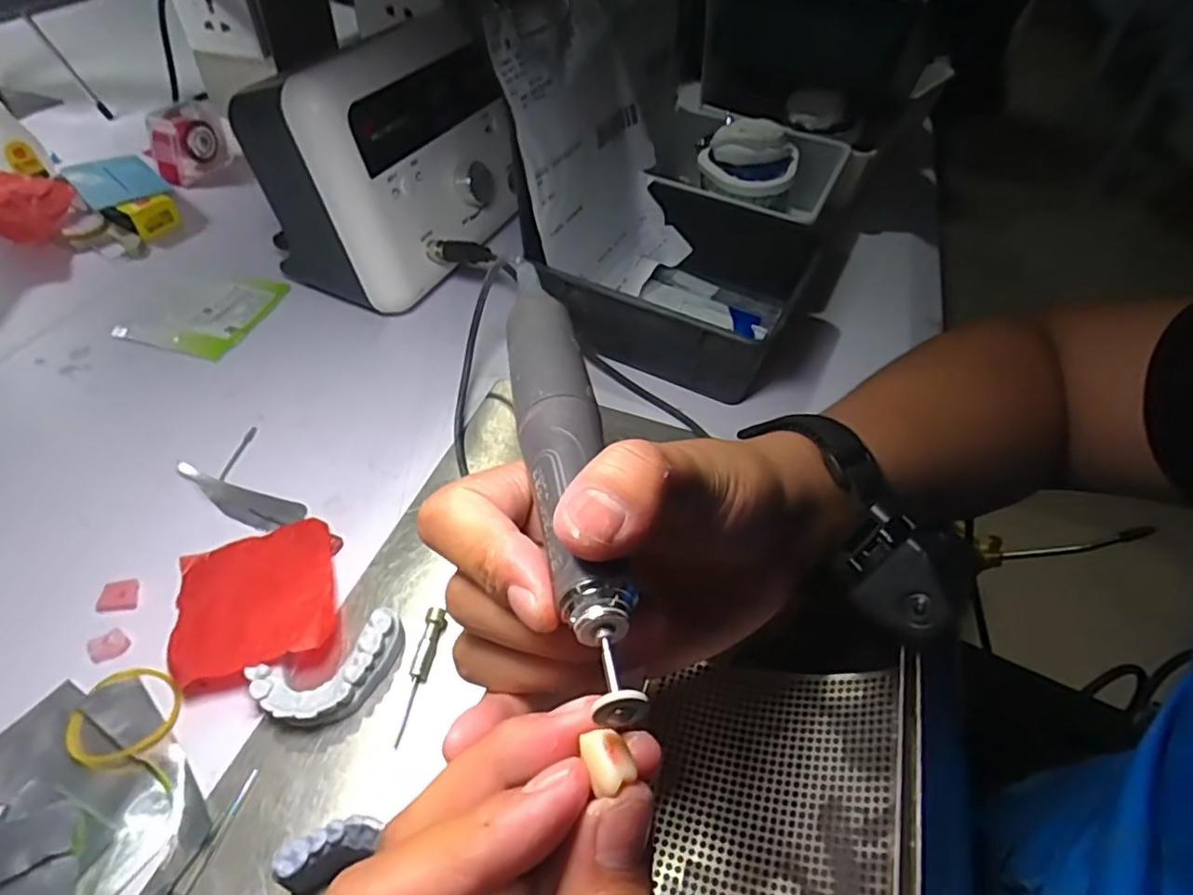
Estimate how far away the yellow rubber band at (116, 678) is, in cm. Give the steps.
Edges: (67, 752), (175, 682)
Real size: about 5.4 cm
Apparent size = sqrt((175 - 67)^2 + (752 - 682)^2) = 129 px
Focal length: about 640 px
Depth = focal length * real size / apparent size = 640 * 5.4 / 129 = 26.8 cm
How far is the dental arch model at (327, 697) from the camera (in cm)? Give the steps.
Edges: (253, 699), (403, 629)
Real size: about 7.2 cm
Apparent size = sqrt((403 - 253)^2 + (699 - 629)^2) = 166 px
Depth = focal length * real size / apparent size = 640 * 7.2 / 166 = 27.8 cm
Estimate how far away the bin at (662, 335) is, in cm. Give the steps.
Edges: (535, 259), (773, 355)
Real size: about 18.8 cm
Apparent size = sqrt((773 - 535)^2 + (355 - 259)^2) = 257 px
Depth = focal length * real size / apparent size = 640 * 18.8 / 257 = 46.8 cm
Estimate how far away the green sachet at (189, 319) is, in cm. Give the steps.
Edges: (111, 334), (289, 287)
Real size: about 13.1 cm
Apparent size = sqrt((289 - 111)^2 + (334 - 287)^2) = 184 px
Depth = focal length * real size / apparent size = 640 * 13.1 / 184 = 45.6 cm
